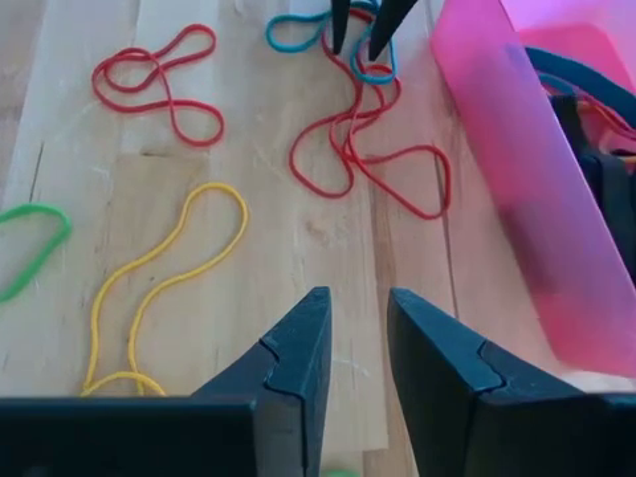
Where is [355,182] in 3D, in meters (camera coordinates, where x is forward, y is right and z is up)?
(0.242, 0.021, 0.032)

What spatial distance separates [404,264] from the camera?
0.233 m

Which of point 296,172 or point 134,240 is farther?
point 296,172

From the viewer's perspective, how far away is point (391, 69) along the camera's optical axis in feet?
0.897

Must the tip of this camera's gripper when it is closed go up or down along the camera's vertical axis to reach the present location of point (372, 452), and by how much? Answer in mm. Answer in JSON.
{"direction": "down", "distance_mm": 81}

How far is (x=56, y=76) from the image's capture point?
0.724 feet

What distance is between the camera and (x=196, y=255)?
0.685ft

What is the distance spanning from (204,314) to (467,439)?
15.6 centimetres

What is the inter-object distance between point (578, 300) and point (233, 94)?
0.211 m

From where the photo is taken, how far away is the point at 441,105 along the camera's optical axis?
275 mm

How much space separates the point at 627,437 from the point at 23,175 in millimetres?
237

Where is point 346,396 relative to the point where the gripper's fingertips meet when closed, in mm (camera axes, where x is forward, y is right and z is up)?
(95, 1, -57)

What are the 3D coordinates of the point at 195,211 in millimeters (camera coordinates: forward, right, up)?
(215, -61, 14)

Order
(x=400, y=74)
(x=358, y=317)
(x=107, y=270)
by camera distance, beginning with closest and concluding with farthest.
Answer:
1. (x=107, y=270)
2. (x=358, y=317)
3. (x=400, y=74)

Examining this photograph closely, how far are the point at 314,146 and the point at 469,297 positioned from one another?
0.394 feet

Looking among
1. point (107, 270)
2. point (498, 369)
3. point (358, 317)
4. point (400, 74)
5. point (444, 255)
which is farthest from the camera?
point (400, 74)

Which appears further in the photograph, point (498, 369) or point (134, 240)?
point (134, 240)

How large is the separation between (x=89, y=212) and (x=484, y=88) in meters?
0.220

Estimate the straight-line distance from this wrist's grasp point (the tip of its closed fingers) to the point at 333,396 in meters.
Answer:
0.109

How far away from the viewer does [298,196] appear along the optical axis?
23.1 cm

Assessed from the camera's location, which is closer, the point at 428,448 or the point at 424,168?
the point at 428,448

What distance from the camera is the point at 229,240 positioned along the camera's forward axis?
0.705 ft

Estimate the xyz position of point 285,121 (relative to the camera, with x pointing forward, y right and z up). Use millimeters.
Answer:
(244, -18, 66)

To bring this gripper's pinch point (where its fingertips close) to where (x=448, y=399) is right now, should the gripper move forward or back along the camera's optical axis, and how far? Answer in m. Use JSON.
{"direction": "back", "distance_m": 0.039}

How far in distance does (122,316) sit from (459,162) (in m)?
0.204

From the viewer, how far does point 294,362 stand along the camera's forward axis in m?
0.068

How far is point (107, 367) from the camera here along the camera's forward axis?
0.185 m
